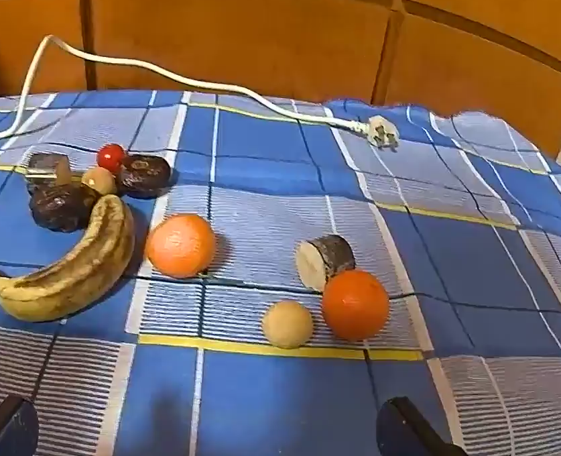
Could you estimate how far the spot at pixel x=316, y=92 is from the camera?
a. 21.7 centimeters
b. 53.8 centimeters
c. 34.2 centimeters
b.
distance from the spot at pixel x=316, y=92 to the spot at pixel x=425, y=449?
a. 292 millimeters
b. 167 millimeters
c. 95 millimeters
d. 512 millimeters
d.
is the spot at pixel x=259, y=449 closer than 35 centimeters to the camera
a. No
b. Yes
b.
